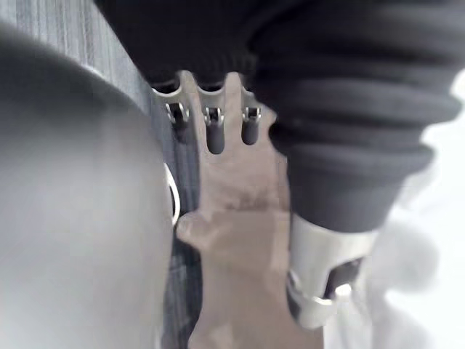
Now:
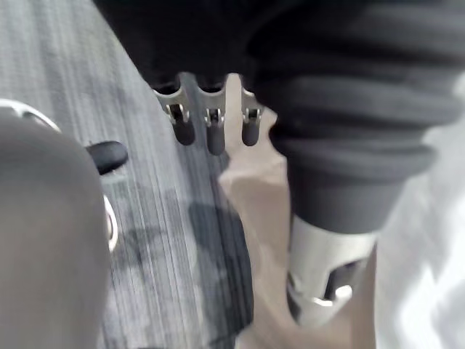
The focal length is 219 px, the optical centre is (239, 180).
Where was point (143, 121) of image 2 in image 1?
hidden
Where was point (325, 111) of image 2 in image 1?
on the gripper
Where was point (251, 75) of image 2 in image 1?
on the gripper
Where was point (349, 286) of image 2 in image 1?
on the gripper
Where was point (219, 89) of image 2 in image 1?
on the gripper
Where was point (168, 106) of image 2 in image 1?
on the gripper
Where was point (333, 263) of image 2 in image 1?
on the gripper
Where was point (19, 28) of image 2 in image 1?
out of view
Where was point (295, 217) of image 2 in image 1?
on the gripper
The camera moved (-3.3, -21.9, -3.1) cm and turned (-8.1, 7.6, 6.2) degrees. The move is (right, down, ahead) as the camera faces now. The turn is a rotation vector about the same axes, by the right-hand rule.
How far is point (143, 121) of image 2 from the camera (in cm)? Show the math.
Same point in image 1: hidden, so can't triangulate
Depth by eye ≈ 60.1 cm
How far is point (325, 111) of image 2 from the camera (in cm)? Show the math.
Same point in image 1: it moves with the camera, so can't triangulate
Depth by eye ≈ 5.6 cm
